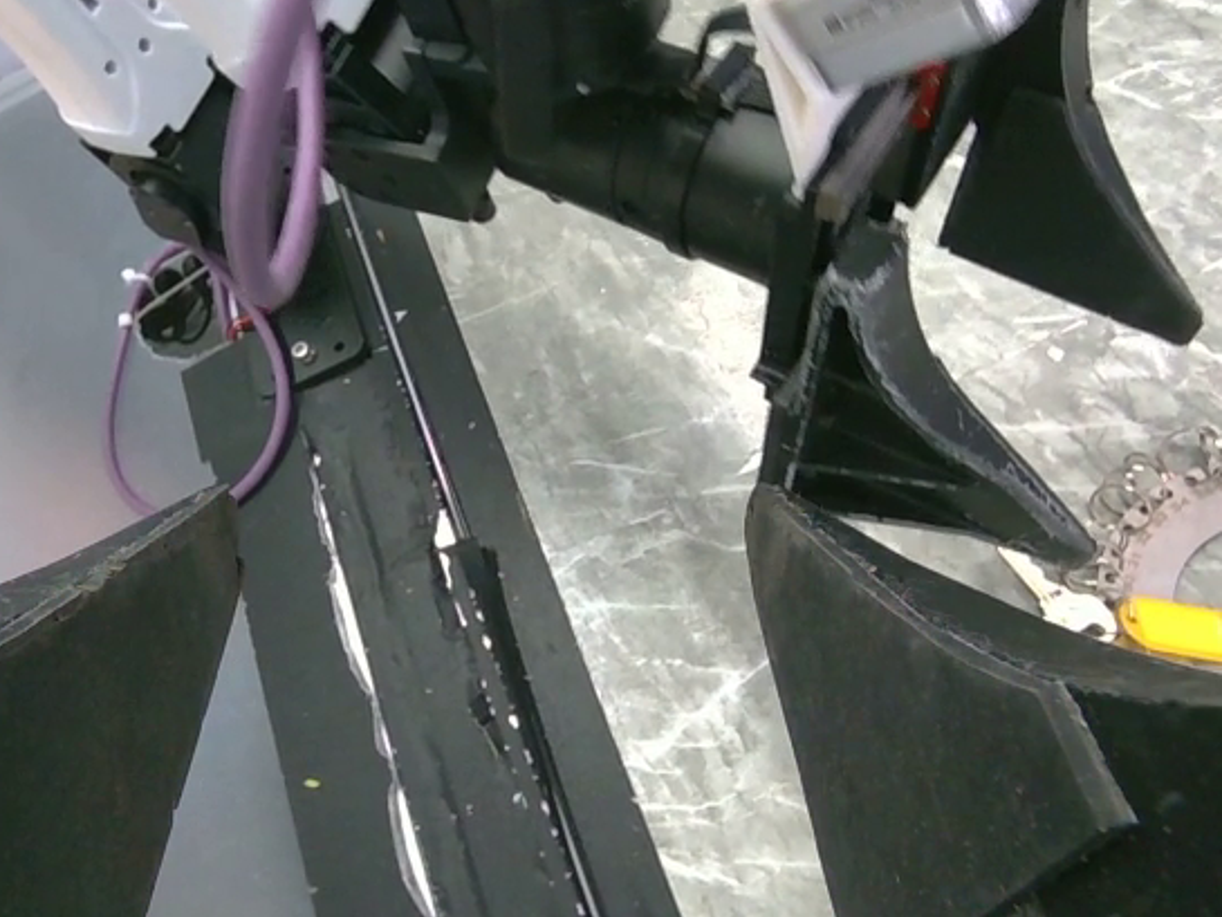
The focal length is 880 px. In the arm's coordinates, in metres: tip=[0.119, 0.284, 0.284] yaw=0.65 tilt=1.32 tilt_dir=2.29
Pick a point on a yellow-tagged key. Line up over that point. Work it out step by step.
Yellow-tagged key: pixel (1185, 631)
Spot straight below the gripper: (686, 693)
Offset right in the image ~ 0.193 m
Offset up in the image ~ 0.016 m
Image right, in the arm's axes = (cos(yaw), sin(yaw)) = (cos(0.65), sin(0.65)) = (0.796, 0.605)
Image up, in the arm's axes = (-sin(yaw), cos(yaw)) = (-0.605, 0.796)
Move = offset right * image right + offset up * image up = 0.193 * (0.796, 0.605) + 0.016 * (-0.605, 0.796) = (0.144, 0.130) m
Goal = tip + move = (0.119, 0.284) + (0.144, 0.130) = (0.263, 0.414) m
Length of the move = sqrt(0.144**2 + 0.130**2) = 0.194 m
Lined up to begin with (within 0.02 m)? 0.194 >= 0.02, so no
